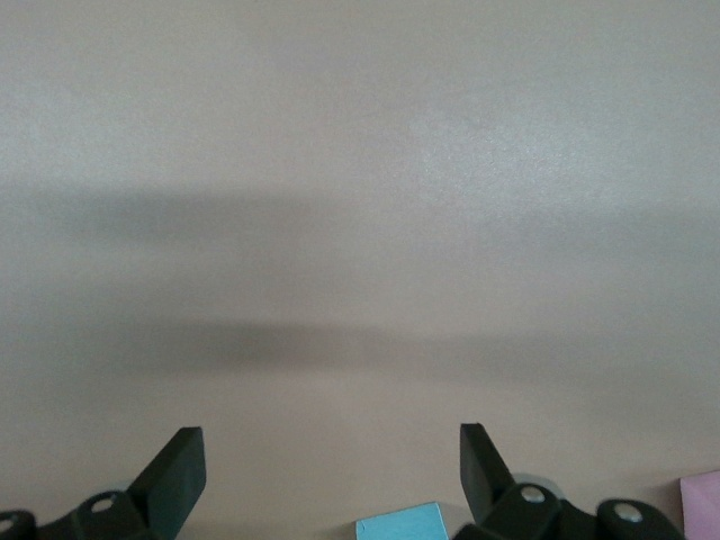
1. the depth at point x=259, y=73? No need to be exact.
Depth: 10in.
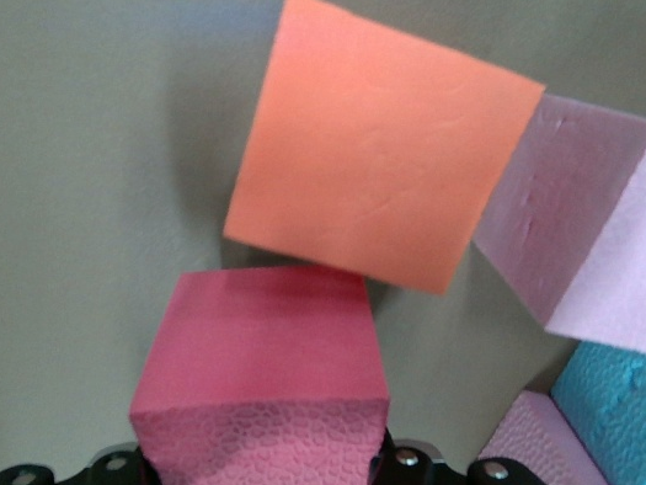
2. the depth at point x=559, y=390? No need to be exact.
Depth: 9in.
